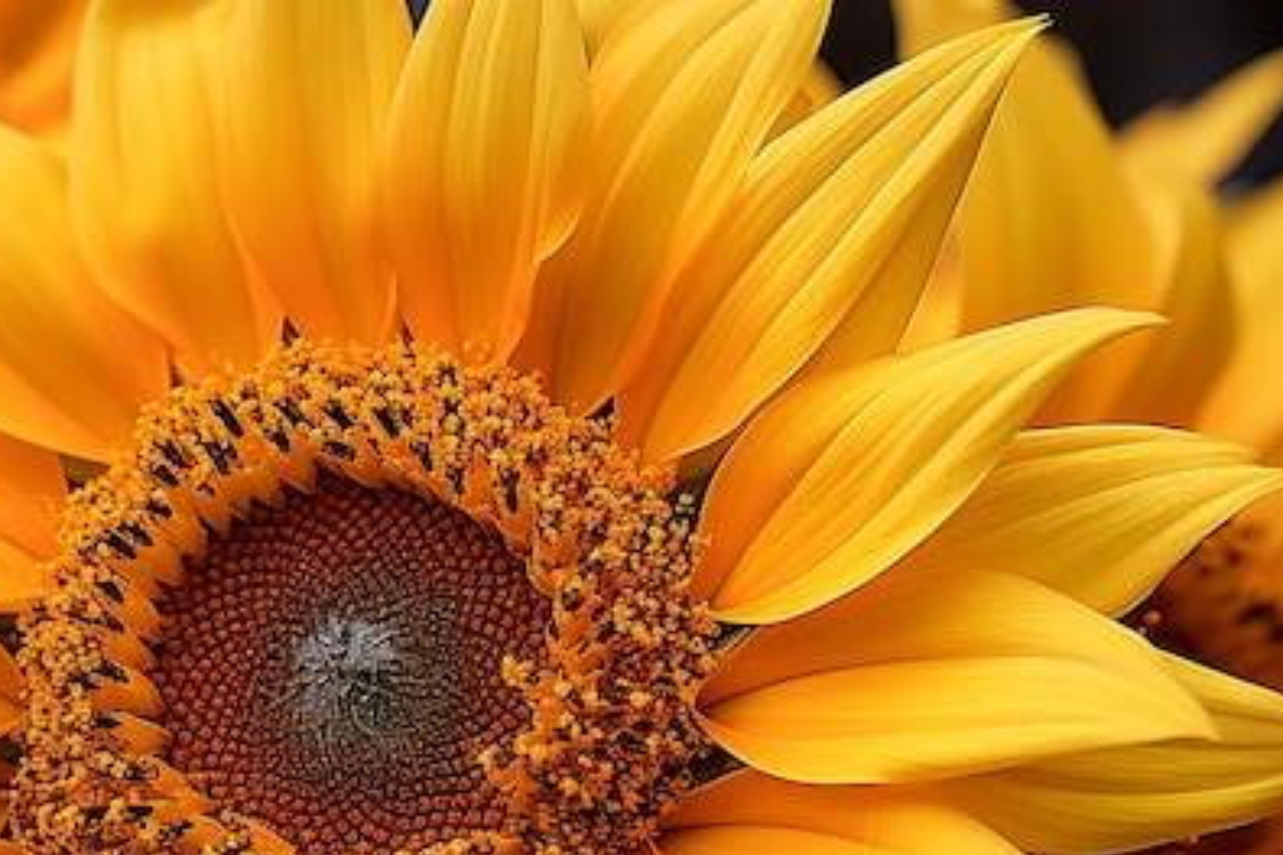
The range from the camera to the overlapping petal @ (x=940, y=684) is 14 inches.
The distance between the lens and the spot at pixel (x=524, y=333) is 15 inches.
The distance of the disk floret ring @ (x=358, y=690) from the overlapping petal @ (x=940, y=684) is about 2 inches.
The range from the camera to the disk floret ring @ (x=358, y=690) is 15 inches.
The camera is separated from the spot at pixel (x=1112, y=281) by 17 inches.
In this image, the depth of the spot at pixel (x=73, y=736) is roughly 15 inches.
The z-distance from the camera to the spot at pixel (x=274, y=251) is 15 inches.
